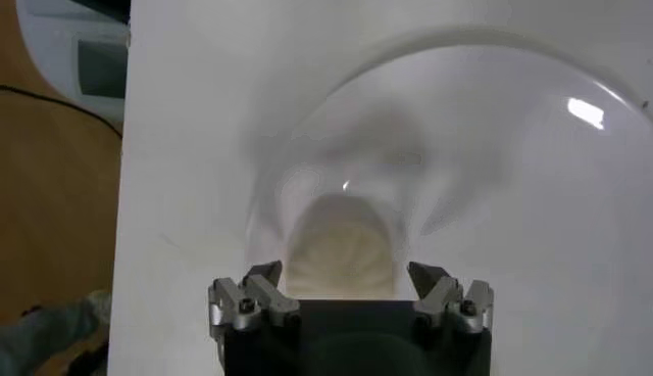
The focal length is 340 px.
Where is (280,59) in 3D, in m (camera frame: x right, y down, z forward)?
(-0.038, -0.099, 0.255)

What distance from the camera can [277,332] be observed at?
0.143 m

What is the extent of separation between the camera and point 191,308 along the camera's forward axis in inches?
10.82

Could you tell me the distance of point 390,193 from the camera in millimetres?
254

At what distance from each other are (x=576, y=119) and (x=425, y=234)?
0.134 meters

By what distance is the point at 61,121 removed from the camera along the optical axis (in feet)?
3.532

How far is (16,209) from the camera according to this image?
1109 mm

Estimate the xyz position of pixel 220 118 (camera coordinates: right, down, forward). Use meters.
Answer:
(-0.086, -0.056, 0.261)

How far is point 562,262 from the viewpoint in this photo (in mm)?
248

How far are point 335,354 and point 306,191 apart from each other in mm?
141

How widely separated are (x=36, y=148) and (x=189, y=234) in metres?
1.196

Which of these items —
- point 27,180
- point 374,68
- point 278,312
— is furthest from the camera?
point 27,180

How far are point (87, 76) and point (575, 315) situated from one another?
1.005m

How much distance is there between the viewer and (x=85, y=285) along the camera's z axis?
1113mm

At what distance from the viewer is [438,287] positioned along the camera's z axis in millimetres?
173

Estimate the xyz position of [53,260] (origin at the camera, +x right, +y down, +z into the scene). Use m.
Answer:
(-0.932, 0.237, 1.115)

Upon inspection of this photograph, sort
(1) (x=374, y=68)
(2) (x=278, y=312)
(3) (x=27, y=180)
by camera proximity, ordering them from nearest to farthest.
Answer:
(2) (x=278, y=312), (1) (x=374, y=68), (3) (x=27, y=180)

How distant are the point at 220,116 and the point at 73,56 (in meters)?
0.778

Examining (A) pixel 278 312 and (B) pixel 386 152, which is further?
(B) pixel 386 152

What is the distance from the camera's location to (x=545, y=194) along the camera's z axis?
24.5cm

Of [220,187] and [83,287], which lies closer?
[220,187]

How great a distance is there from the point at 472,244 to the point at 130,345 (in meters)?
0.294

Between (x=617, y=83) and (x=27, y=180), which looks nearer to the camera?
(x=617, y=83)
